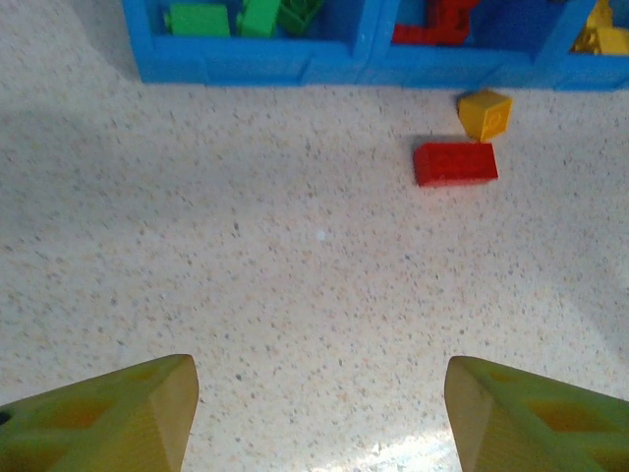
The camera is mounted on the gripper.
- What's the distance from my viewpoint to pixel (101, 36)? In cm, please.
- Somewhere near 28.0 centimetres.
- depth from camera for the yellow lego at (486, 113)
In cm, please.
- The yellow lego at (486, 113) sits about 31.5 centimetres away.
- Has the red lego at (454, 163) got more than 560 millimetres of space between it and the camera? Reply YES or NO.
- NO
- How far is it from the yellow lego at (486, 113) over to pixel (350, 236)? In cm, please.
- Straight line: 15.4 centimetres.
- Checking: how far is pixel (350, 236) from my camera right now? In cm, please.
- The camera is 29.8 centimetres from pixel (350, 236).
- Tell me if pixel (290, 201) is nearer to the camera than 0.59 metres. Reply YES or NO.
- YES
